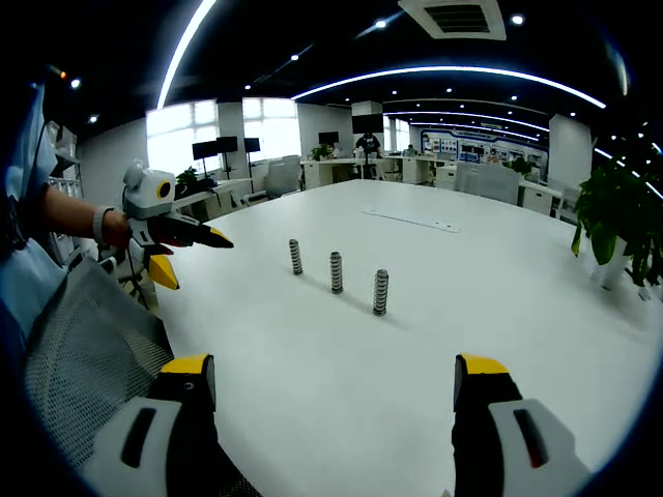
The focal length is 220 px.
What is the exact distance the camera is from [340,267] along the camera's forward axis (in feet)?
0.954

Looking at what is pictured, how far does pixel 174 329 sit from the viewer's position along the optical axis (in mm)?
231

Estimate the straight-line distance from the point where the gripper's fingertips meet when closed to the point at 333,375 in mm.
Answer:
81

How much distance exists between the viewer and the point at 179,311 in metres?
0.268

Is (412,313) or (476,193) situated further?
(476,193)

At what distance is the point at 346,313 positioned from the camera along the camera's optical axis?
26.7 centimetres

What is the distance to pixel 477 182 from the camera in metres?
1.095

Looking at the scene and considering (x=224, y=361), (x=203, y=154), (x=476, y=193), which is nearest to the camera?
(x=224, y=361)

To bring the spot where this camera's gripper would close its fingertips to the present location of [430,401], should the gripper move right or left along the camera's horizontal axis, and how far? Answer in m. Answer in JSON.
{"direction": "right", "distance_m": 0.080}

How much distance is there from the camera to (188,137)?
3268mm

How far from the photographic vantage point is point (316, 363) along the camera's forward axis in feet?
0.654

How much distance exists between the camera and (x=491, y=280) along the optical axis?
29.6cm

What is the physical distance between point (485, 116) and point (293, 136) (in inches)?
225.27

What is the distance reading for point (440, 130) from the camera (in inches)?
236.42

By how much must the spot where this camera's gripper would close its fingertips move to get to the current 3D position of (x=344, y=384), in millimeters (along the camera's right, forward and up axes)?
(4, 50, -58)

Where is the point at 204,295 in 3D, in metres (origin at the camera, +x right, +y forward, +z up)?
(-0.215, 0.306, -0.067)

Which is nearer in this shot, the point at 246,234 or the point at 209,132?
the point at 246,234

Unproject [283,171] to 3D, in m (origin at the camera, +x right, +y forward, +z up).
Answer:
(-0.633, 2.446, 1.009)

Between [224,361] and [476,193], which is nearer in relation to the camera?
[224,361]

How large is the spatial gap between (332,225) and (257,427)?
1.603 ft

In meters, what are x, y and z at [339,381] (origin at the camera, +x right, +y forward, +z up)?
(0.003, 0.179, -0.119)

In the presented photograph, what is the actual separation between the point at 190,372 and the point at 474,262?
0.432 meters

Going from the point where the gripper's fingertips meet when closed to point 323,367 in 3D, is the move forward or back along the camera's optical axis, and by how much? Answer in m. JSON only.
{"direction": "forward", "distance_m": 0.070}

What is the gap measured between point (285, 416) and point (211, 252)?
43.0 centimetres

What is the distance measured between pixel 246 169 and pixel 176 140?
1829 millimetres

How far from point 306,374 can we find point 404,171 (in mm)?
5461

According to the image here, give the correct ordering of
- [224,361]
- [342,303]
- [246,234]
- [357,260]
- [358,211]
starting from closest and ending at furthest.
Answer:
[224,361], [342,303], [357,260], [246,234], [358,211]
